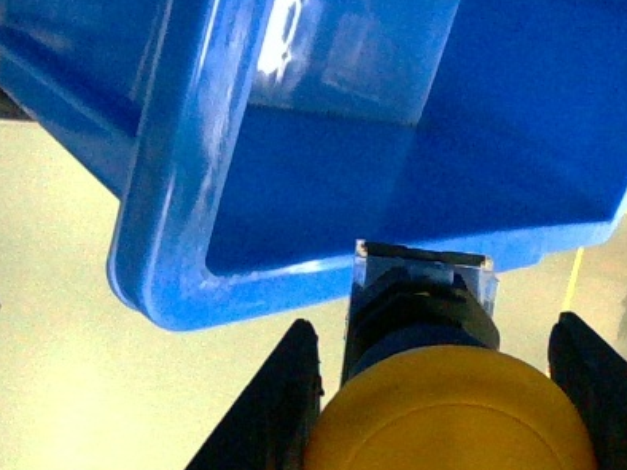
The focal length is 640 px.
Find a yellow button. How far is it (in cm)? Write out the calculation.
Pixel: (449, 458)
Opposite edges: (306, 458), (592, 458)
Apparent size = 592 - 306 = 286 px
True size ~ 3.6 cm
Depth = focal length * true size / apparent size = 640 * 3.6 / 286 = 8.1 cm
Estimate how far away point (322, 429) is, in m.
0.079
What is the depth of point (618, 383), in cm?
8.2
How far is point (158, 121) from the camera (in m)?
0.135
